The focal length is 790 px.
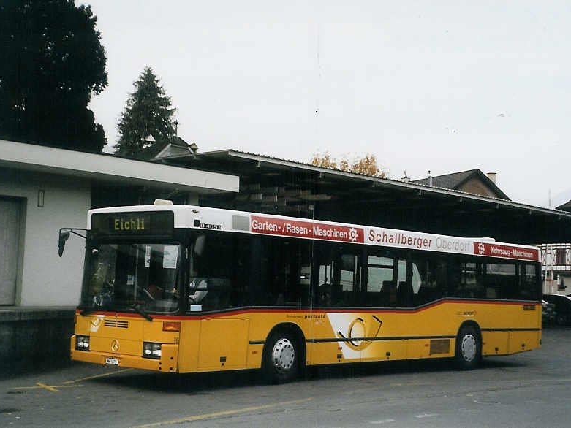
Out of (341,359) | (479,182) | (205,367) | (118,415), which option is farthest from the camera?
(479,182)

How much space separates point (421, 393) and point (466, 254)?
16.7ft

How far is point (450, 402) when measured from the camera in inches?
443

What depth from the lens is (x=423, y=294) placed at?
15.6 m

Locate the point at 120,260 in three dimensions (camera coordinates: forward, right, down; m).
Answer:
(12.07, -2.52, 0.71)

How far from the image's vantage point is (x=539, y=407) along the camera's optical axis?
11.0 meters

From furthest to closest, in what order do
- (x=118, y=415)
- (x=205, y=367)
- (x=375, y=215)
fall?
(x=375, y=215) > (x=205, y=367) > (x=118, y=415)

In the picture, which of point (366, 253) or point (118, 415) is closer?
point (118, 415)

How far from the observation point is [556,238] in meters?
43.1

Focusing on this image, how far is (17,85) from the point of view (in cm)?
2643

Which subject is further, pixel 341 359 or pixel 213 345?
pixel 341 359

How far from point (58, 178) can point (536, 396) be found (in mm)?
10767

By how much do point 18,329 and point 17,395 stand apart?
9.82ft

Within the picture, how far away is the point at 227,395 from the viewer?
1159 centimetres

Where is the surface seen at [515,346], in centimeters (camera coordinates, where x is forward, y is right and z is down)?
(1783, 516, 299)

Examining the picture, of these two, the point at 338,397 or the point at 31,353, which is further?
the point at 31,353

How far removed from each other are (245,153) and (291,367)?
7.63m

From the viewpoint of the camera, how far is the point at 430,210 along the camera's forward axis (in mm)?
31971

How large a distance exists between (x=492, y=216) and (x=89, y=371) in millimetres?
22945

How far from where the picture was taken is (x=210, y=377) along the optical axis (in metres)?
13.8

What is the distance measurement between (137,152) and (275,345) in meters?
47.5

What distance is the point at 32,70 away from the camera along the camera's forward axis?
25.6 metres

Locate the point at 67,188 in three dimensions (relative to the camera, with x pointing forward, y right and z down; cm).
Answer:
(1740, -479, -57)
